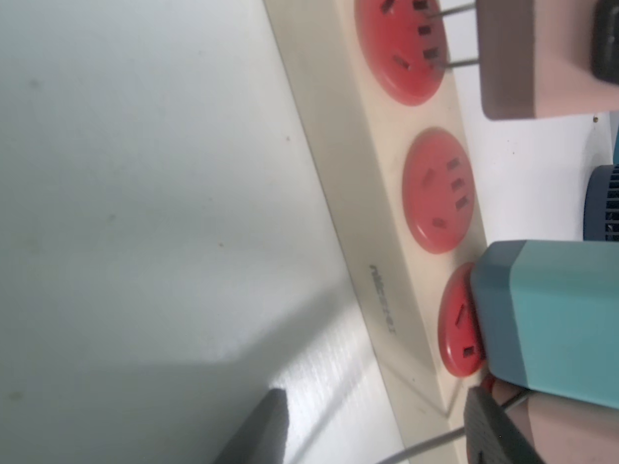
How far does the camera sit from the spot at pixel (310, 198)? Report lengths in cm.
11 cm.

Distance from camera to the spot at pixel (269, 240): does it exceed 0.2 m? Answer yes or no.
No.

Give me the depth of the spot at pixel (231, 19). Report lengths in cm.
The camera is 9 cm from the spot at pixel (231, 19).

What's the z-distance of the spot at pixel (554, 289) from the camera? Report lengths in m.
Roughly 0.08 m.

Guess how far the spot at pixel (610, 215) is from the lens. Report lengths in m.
The depth is 0.26 m.

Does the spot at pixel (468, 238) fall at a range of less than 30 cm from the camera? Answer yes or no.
Yes.

